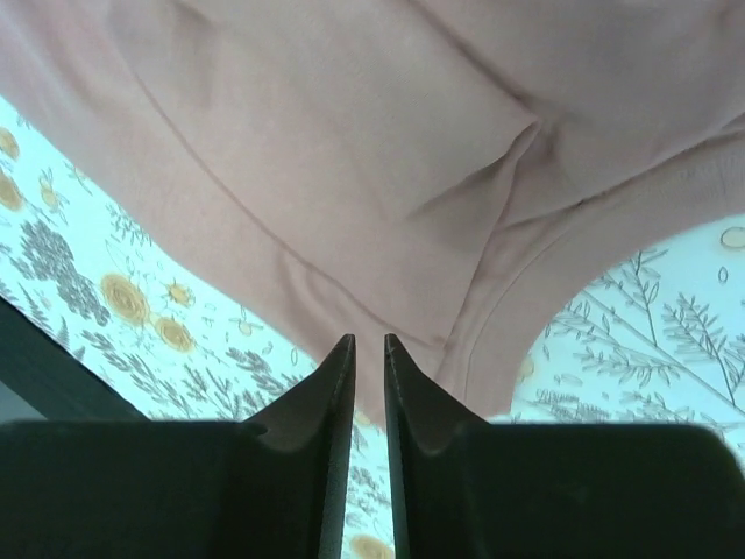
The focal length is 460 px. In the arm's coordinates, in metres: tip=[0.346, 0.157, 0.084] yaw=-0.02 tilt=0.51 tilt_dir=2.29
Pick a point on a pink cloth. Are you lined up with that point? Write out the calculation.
Pink cloth: at (423, 169)
Spot straight below the gripper: (425, 257)
Offset right in the picture ≈ -0.002 m
Offset up in the picture ≈ 0.041 m
Picture right, in the arm's axes = (cos(yaw), sin(yaw)) = (cos(-0.02), sin(-0.02)) = (1.000, -0.020)
Picture up, in the arm's axes = (-sin(yaw), cos(yaw)) = (0.020, 1.000)
Move = offset right * picture right + offset up * picture up = -0.002 * (1.000, -0.020) + 0.041 * (0.020, 1.000) = (-0.001, 0.041) m
Target = tip + move = (0.346, 0.157) + (-0.001, 0.041) = (0.345, 0.198) m
Length of the move = sqrt((-0.001)^2 + 0.041^2) = 0.041 m
Lined up (within 0.02 m)? 0.041 >= 0.02, so no
